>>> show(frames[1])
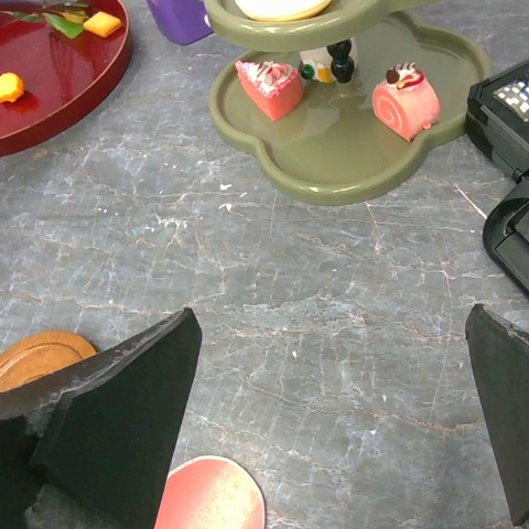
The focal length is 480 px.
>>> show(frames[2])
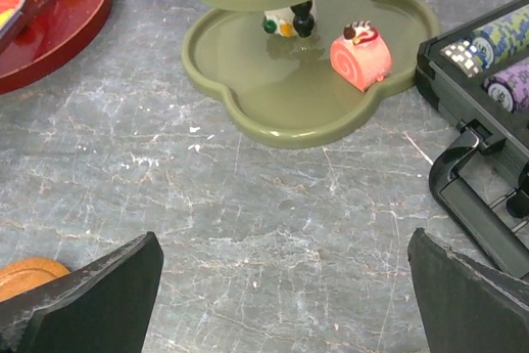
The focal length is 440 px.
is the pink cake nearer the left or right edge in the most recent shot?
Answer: Right.
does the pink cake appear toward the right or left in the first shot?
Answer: Right.
